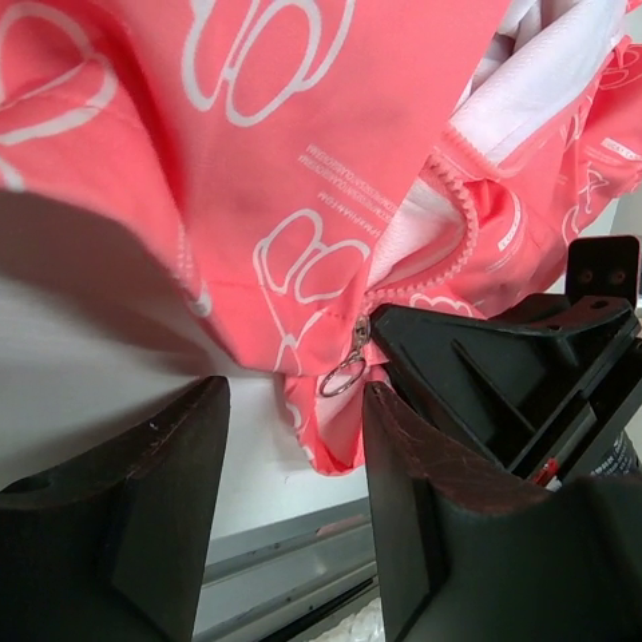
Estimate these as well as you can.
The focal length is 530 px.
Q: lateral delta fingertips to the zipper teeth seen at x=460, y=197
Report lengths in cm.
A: right by 5.7
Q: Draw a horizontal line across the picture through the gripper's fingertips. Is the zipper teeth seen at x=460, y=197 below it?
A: No.
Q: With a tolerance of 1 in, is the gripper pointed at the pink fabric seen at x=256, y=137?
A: No.
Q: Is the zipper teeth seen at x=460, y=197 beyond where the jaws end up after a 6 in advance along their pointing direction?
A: No.
